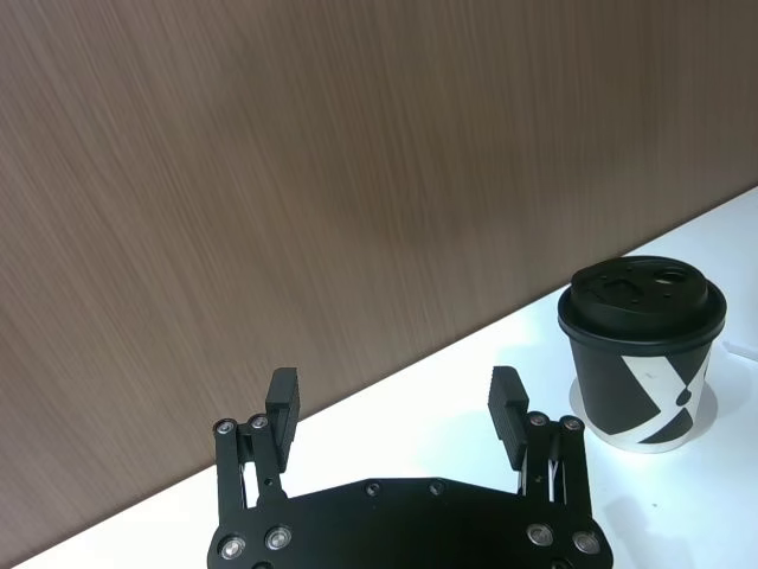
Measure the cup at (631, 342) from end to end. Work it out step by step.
Physical size ≈ 12.2 cm
Edge pixels: (602, 438), (658, 257)
Apparent size = √((658 − 602)² + (438 − 257)²) = 189 px
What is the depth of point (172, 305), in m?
0.347
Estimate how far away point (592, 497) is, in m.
0.278
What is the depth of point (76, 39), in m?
0.277
